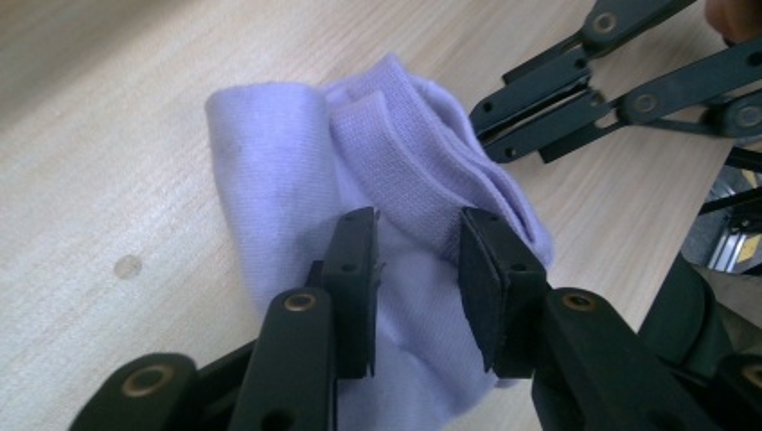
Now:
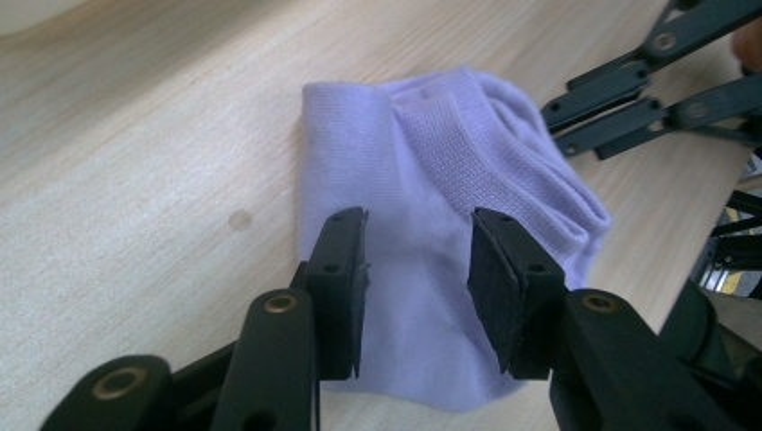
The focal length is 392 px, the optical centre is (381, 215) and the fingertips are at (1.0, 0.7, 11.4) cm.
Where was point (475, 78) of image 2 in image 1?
[402, 71]
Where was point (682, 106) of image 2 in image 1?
[628, 99]
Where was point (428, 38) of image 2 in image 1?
[346, 36]
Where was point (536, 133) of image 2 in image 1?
[464, 140]
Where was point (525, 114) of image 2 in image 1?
[452, 117]
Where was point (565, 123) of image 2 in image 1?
[498, 125]
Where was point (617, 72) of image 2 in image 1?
[556, 62]
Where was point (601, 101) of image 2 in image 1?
[538, 97]
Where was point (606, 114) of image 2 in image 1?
[545, 111]
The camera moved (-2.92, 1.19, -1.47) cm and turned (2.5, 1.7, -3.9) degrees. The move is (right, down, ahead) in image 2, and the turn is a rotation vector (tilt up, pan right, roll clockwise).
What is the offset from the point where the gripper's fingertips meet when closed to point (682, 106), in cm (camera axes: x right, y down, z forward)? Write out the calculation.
Same point in image 1: (628, 99)
Lens distortion: small
Corrected for the turn = (628, 99) rotated by (-2.5, -1.7, 3.9) degrees = (616, 135)
Parallax in x = 616 − 682 = -66 px
Pixels from centre = 616 − 381 = 235 px
Depth = (focal length × move right − pixels from centre × move ahead) ÷ parallax = (392 × (-2.92) − 235 × (-1.47)) ÷ (-66) = (-1144.64 − (-345.45)) ÷ (-66) = -799.19 ÷ (-66) = 12.1 cm
Right of the camera = (x − centre x) × depth ÷ focal length = (682 − 381) × 12.1 ÷ 392 = 9.3 cm
Down from the camera = (y − centre y) × depth ÷ focal length = (106 − 215) × 12.1 ÷ 392 = -3.4 cm
Offset = (right, down, depth) − fingertips = (9.3, -3.4, 12.1) − (1.0, 0.7, 11.4) = (8.3, -4.1, 0.7) cm
Between the fingers? no
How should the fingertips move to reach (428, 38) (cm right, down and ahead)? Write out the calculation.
Same point in image 1: (346, 36)
Lens distortion: small
Corrected for the turn = (346, 36) rotated by (-2.5, -1.7, 3.9) degrees = (347, 54)
Parallax in x = 347 − 428 = -81 px
Pixels from centre = 347 − 381 = -34 px
Depth = (focal length × move right − pixels from centre × move ahead) ÷ parallax = (392 × (-2.92) − (-34) × (-1.47)) ÷ (-81) = (-1144.64 − 49.98) ÷ (-81) = -1194.62 ÷ (-81) = 14.7 cm
Right of the camera = (x − centre x) × depth ÷ focal length = (428 − 381) × 14.7 ÷ 392 = 1.8 cm
Down from the camera = (y − centre y) × depth ÷ focal length = (38 − 215) × 14.7 ÷ 392 = -6.6 cm
Offset = (right, down, depth) − fingertips = (1.8, -6.6, 14.7) − (1.0, 0.7, 11.4) = (0.8, -7.3, 3.3) cm
Between the fingers? no
